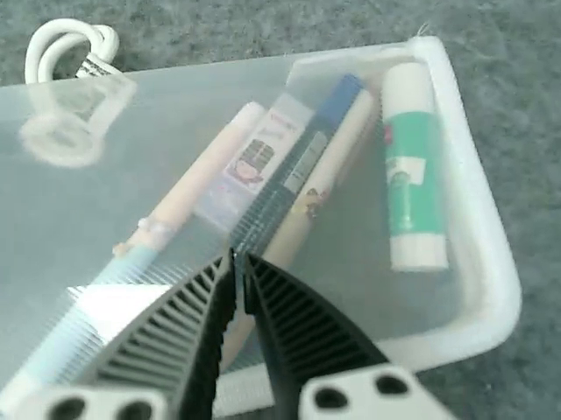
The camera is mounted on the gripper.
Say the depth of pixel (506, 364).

0.134 meters

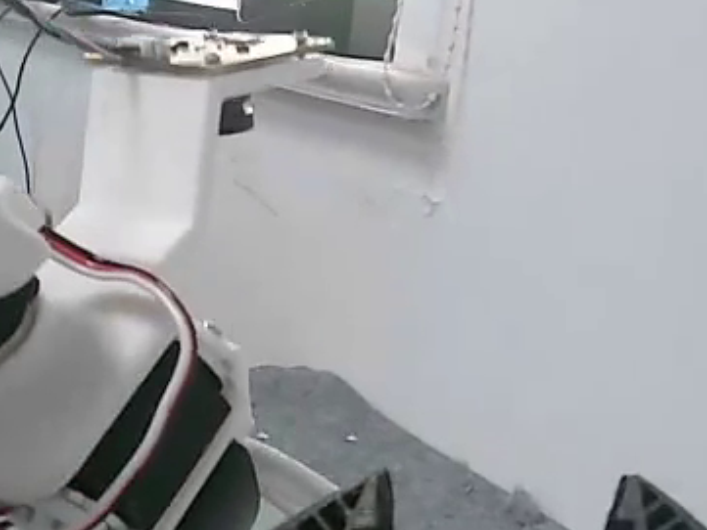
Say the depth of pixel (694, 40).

0.532 meters

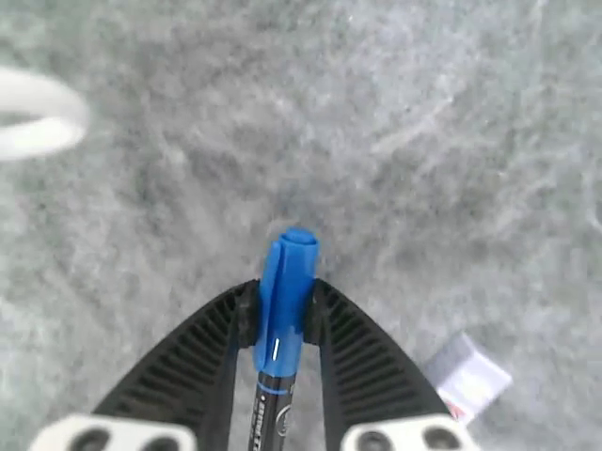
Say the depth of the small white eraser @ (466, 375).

0.137 meters

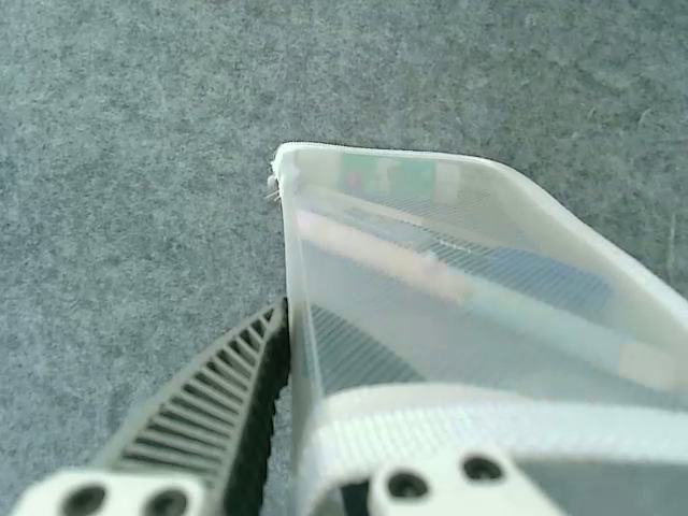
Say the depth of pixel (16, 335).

0.256 meters

